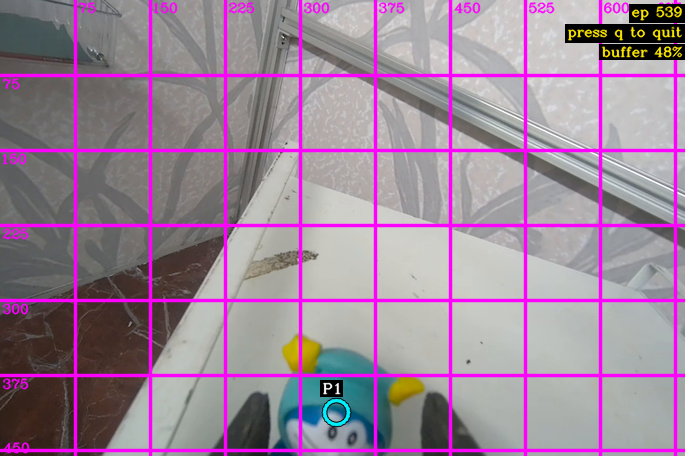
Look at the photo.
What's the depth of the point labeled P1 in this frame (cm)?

8.0 centimetres

